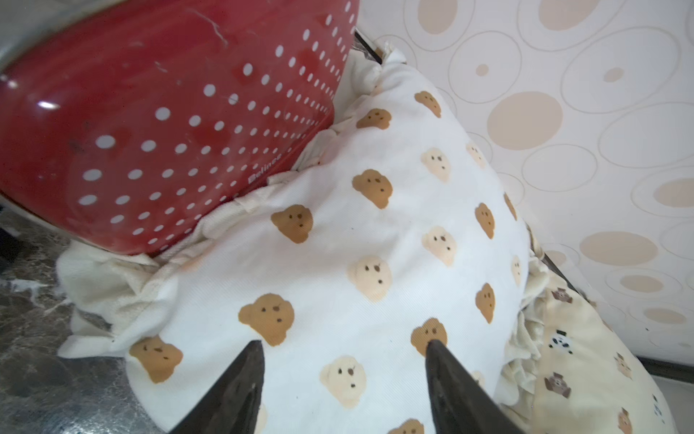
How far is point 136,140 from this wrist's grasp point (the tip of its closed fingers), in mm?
121

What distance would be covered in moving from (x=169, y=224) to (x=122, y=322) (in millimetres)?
69

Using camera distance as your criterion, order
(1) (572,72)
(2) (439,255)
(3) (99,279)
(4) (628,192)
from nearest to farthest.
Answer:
1. (3) (99,279)
2. (2) (439,255)
3. (1) (572,72)
4. (4) (628,192)

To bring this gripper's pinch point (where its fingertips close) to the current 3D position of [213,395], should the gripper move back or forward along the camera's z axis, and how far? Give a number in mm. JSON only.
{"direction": "back", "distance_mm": 27}

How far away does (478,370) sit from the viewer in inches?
9.48

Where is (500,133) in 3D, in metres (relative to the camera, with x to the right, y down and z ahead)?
(0.285, -0.140, 0.442)

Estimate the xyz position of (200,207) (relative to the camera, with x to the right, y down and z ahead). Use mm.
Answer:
(-110, -6, 185)

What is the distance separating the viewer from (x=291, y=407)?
0.181 m

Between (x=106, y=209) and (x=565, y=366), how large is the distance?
1.857 feet

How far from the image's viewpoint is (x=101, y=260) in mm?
169

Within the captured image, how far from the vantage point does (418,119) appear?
0.901ft

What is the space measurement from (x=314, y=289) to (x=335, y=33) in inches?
6.91

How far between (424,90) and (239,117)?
244 mm

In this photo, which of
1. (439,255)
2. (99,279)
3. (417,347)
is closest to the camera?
(99,279)

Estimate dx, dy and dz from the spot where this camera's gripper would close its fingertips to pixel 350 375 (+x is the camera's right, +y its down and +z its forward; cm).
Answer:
(0.5, 7.0, 10.1)

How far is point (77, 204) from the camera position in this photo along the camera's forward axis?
0.105 meters

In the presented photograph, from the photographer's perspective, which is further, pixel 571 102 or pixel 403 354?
pixel 571 102

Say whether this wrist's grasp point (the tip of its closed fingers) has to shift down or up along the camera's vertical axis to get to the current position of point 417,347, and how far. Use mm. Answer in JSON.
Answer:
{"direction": "down", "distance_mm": 58}

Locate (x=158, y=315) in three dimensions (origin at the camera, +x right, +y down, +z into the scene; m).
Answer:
(-0.130, 0.065, 0.169)

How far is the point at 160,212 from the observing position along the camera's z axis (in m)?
0.151

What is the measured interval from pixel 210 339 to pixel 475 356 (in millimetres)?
241

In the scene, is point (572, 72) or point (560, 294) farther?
point (560, 294)

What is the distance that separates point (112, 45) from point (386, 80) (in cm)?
27.7

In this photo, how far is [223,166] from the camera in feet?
0.551

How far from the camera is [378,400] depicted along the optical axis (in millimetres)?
203

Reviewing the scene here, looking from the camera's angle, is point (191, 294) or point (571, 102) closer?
point (191, 294)

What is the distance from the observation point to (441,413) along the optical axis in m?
0.083
